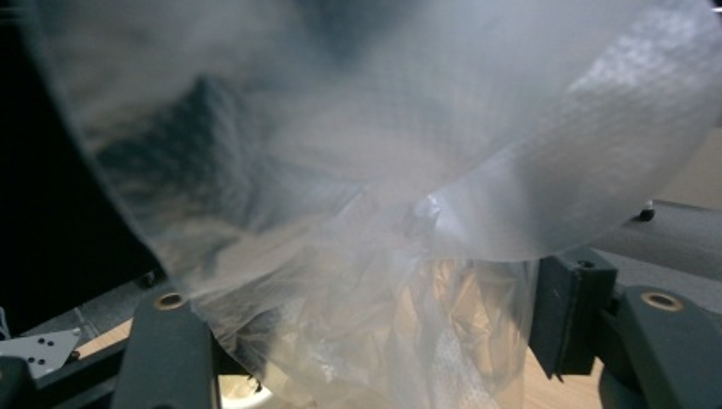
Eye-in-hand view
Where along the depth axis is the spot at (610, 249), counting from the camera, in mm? That's 1530 millimeters.
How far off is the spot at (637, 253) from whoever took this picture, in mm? Depth: 1488 millimeters.
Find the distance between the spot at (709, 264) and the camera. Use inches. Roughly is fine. I'd say 54 inches.
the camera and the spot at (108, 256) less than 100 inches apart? Yes.
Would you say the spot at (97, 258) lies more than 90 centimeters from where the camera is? Yes.
